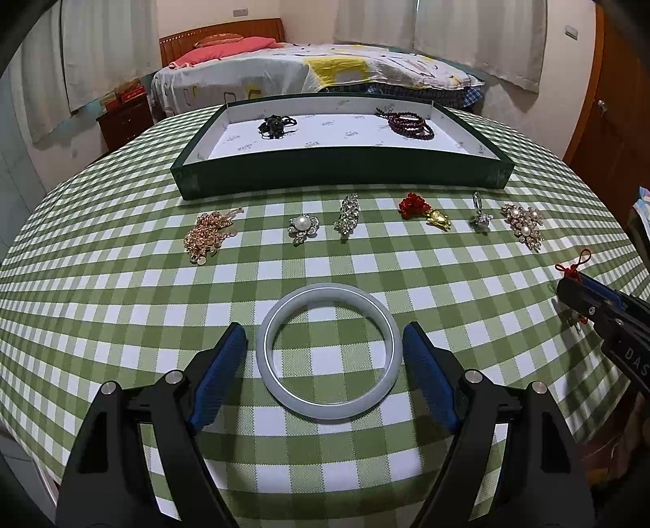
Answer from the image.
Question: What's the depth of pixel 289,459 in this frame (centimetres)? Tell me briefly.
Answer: Depth: 8.3cm.

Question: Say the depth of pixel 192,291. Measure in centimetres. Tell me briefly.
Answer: About 13.8cm from the camera.

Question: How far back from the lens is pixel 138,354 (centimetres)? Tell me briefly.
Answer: 10.8cm or so.

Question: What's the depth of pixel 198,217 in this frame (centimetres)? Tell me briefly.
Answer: 17.1cm from the camera.

